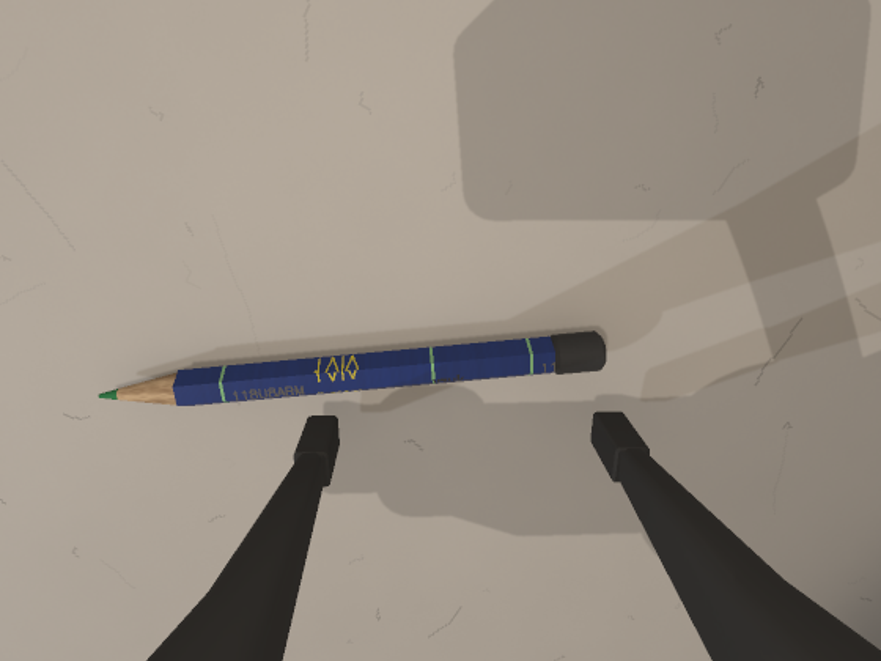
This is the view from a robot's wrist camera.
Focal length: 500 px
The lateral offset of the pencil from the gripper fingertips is 21 mm to the left.
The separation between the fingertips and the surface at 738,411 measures 69 mm.
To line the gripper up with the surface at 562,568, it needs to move 28 mm to the right.
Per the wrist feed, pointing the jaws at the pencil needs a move up.
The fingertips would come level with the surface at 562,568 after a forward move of 5 mm.
